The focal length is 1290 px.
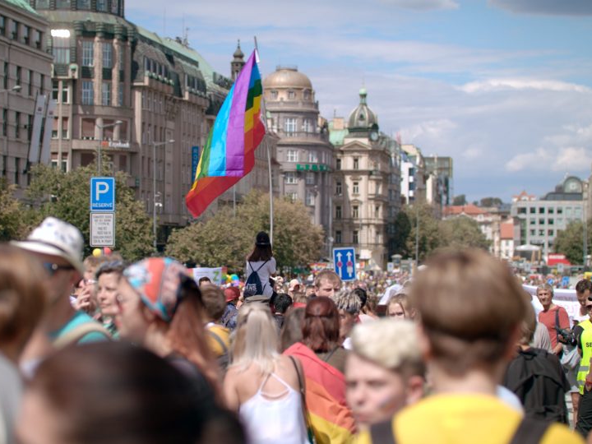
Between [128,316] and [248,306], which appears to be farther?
[248,306]

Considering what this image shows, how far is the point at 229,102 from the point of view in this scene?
68.8 ft

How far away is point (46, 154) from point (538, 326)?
62.6m

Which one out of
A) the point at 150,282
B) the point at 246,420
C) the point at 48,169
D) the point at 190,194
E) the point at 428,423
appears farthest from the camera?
the point at 48,169

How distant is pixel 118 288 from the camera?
5668 mm

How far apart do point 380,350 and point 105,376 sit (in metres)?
1.87

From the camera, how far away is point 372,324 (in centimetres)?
453

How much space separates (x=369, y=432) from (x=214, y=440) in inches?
40.3

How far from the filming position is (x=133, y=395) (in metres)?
2.69

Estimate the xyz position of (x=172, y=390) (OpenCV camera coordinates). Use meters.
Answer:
(-0.27, 0.36, 2.77)

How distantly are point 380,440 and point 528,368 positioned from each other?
519cm

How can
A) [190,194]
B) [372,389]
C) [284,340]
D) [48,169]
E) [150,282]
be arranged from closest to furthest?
[372,389]
[150,282]
[284,340]
[190,194]
[48,169]

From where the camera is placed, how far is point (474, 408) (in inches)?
148

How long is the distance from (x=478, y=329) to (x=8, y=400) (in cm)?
136

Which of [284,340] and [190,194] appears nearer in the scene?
[284,340]

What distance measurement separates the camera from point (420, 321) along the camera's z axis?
12.9ft

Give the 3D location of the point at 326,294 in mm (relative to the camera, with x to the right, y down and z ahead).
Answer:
(261, 634, 11259)

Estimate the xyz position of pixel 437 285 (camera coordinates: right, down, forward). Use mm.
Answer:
(413, 187, 3793)

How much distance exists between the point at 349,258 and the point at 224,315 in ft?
49.9

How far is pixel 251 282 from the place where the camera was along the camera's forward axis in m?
14.4

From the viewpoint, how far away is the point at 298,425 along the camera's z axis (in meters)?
6.79

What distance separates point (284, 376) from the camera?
6.82 m

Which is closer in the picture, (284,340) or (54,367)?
(54,367)
